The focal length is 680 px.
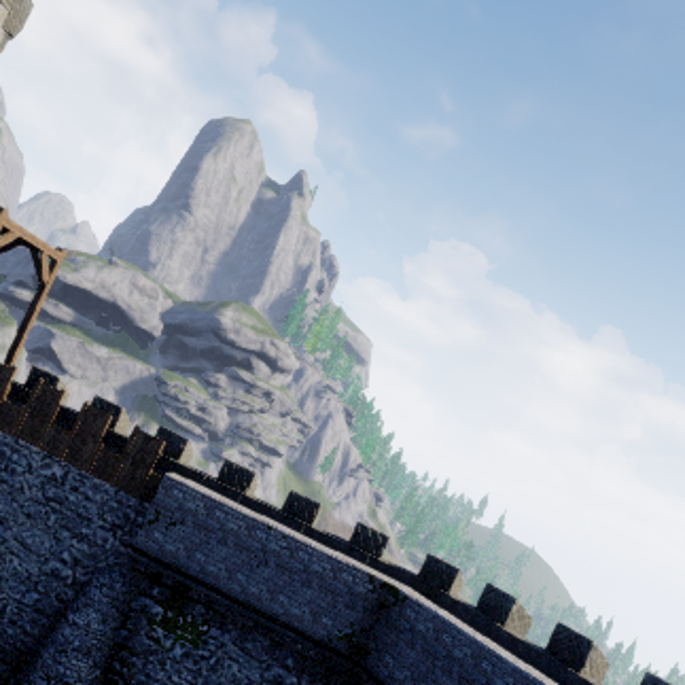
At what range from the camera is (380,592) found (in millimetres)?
19995

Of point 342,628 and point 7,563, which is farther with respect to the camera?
point 7,563

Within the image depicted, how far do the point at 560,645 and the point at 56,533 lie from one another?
55.2 ft

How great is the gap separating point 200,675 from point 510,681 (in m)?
10.2

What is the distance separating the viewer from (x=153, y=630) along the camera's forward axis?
2095cm

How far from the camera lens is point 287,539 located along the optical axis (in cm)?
2068

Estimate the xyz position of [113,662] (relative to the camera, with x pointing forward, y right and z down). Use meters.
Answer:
(20.87, -7.59, 10.70)

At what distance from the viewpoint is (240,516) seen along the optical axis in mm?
21012

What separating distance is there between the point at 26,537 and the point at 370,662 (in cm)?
1237

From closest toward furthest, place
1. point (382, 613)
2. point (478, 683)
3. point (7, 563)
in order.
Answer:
point (478, 683)
point (382, 613)
point (7, 563)

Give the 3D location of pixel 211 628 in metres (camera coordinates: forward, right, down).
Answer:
(20.77, -4.27, 9.42)

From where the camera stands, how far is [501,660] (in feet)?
53.4

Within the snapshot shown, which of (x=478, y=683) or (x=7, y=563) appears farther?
(x=7, y=563)

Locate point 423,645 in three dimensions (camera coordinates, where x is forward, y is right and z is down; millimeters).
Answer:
(18144, 2302, 8672)

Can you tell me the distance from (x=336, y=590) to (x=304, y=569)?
3.91 ft

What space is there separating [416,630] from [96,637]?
10249mm

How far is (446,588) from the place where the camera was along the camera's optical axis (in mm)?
23667

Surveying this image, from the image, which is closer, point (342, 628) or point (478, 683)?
point (478, 683)

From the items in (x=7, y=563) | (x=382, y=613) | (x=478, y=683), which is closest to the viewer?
(x=478, y=683)

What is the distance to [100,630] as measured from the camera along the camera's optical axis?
2042cm

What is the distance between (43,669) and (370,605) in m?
10.5

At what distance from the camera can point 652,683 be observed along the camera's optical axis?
1745cm

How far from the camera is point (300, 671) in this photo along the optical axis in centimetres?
1999
